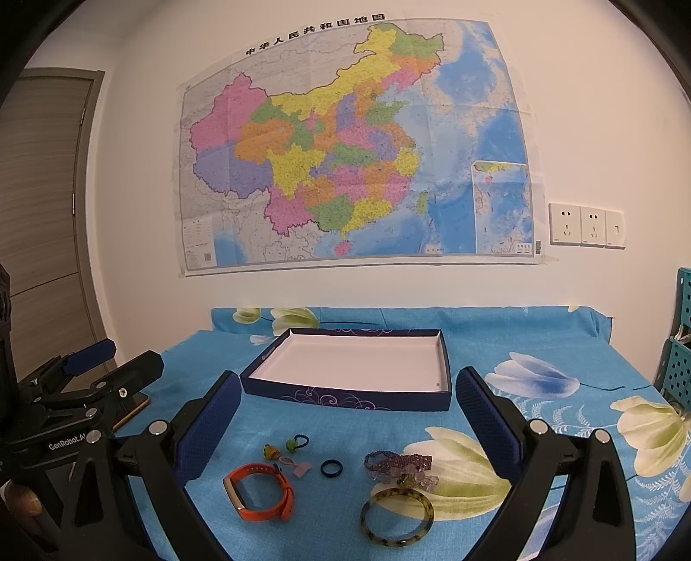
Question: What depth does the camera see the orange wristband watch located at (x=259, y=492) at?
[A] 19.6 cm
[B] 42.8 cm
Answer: [A]

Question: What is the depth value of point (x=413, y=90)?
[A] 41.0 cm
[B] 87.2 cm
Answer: [A]

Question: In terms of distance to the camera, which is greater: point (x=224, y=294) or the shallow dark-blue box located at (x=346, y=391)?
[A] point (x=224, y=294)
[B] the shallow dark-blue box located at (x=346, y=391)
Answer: [A]

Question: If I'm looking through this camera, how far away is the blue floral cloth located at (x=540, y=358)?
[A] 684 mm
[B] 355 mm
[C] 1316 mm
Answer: [B]

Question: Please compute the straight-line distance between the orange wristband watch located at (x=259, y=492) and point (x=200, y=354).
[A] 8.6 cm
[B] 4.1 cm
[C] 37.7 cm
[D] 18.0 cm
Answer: [C]

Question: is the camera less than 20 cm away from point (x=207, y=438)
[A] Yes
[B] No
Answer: [A]

